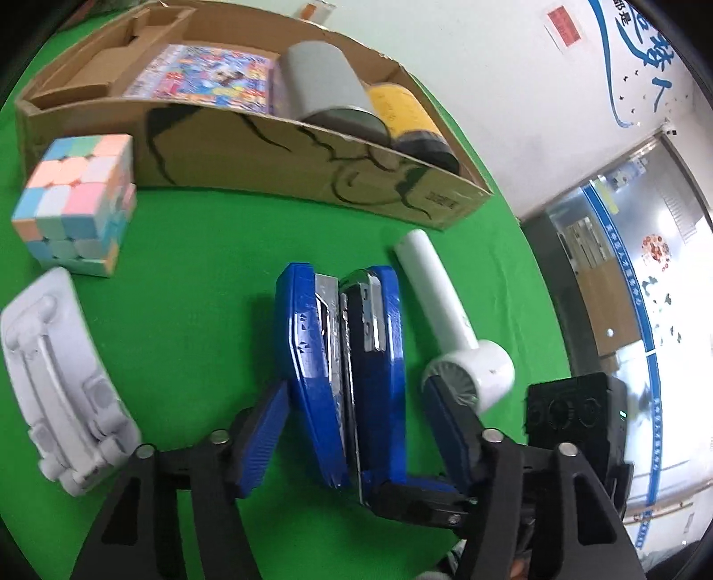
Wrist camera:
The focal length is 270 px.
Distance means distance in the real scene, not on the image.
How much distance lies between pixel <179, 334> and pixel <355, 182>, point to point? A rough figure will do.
174 mm

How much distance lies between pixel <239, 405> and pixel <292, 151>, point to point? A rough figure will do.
170 mm

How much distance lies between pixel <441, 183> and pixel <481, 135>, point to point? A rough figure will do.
1398 mm

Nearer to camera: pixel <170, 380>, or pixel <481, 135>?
pixel <170, 380>

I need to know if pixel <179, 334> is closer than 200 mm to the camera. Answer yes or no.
yes

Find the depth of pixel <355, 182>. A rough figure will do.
210 mm

